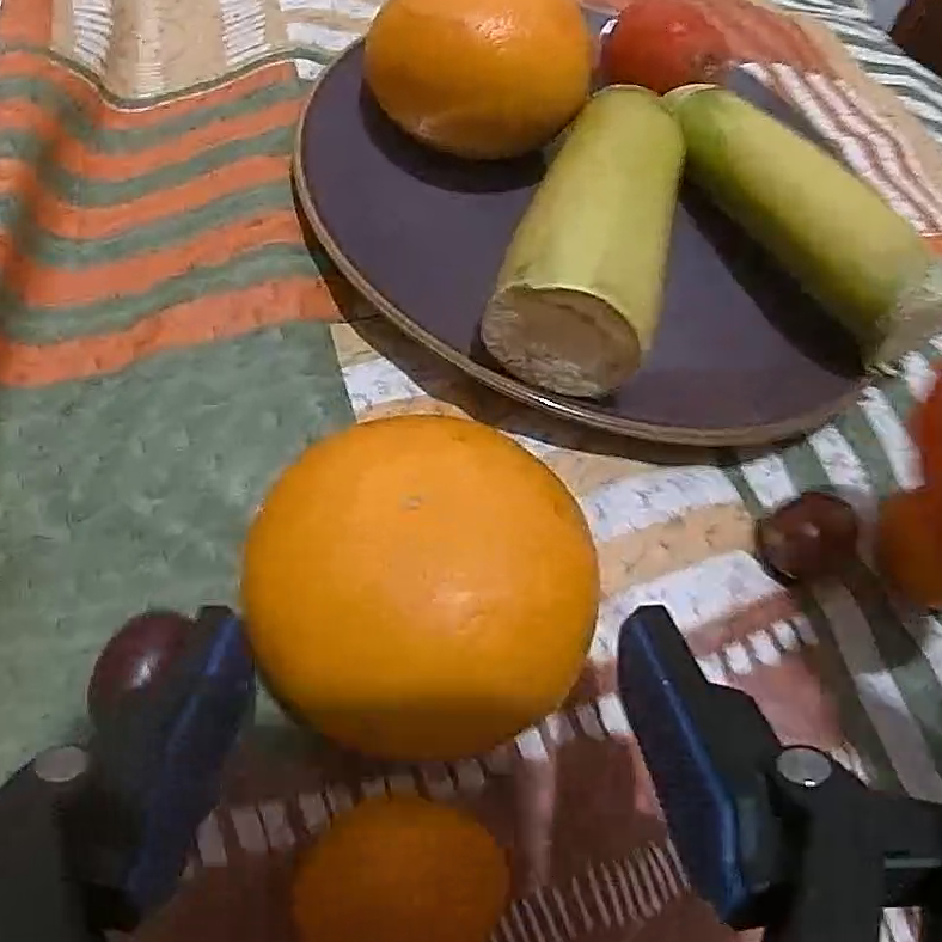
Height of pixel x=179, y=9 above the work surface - 0 millimetres
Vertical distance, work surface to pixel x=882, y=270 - 39 millimetres
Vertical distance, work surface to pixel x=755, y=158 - 29 millimetres
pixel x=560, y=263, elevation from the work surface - 41 millimetres
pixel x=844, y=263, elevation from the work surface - 33 millimetres
